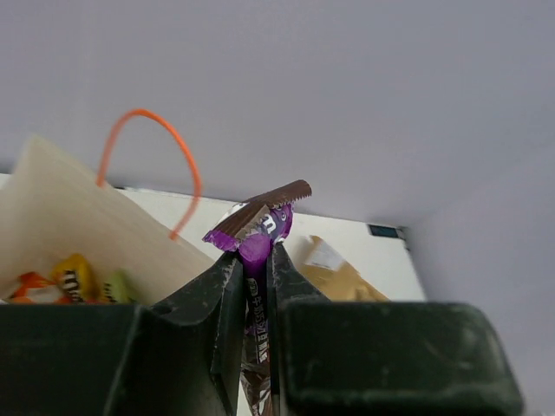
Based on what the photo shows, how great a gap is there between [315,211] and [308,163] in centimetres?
18.3

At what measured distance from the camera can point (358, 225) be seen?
2.752ft

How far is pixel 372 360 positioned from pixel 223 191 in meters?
0.637

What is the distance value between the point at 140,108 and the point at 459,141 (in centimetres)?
55.6

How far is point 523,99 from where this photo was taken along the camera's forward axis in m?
0.558

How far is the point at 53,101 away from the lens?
42.4 centimetres

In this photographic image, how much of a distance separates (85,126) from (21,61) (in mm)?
110

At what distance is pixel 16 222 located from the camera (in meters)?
0.318

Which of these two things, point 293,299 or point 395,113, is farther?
point 395,113

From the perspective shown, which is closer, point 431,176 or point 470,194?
point 431,176

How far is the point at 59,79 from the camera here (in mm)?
398

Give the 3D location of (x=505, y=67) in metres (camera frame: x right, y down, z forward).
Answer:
(0.343, -0.211, 0.493)

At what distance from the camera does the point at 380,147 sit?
0.612 meters

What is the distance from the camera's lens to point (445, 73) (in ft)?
1.589

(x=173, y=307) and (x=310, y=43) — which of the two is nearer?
(x=173, y=307)

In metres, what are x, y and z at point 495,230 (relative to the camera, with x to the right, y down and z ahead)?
(0.498, 0.044, 0.748)

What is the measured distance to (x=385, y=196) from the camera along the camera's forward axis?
0.769 m

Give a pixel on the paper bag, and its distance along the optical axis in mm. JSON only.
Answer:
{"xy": [61, 221], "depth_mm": 344}

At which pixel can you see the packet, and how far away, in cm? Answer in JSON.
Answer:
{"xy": [257, 227], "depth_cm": 13.0}
